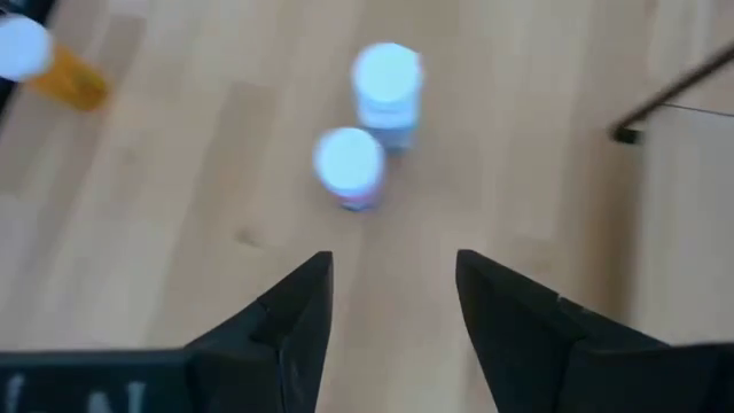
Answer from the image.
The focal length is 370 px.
Am I closer to the white bottle at (385, 69) or to the white cap at (348, 150)?
the white cap
